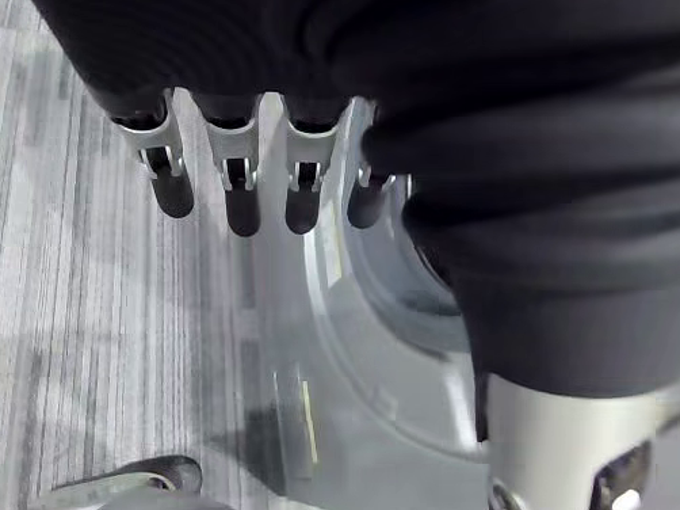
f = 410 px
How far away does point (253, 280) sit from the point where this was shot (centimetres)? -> About 64.4 centimetres
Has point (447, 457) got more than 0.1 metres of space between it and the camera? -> Yes
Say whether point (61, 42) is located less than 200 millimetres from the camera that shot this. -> Yes
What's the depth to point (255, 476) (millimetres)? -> About 532 millimetres
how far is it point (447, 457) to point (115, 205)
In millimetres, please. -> About 572 millimetres
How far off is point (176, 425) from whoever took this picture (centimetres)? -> About 52.3 centimetres
